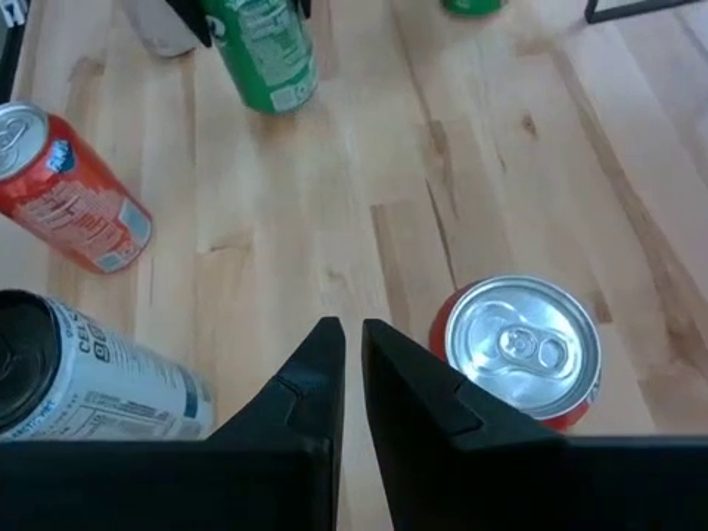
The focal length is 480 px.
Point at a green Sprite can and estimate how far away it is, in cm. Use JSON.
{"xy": [257, 27], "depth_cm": 29.4}
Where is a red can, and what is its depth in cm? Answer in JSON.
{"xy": [514, 332], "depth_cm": 17.6}
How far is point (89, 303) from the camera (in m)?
0.352
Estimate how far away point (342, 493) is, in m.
0.274
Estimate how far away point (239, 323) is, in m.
0.327
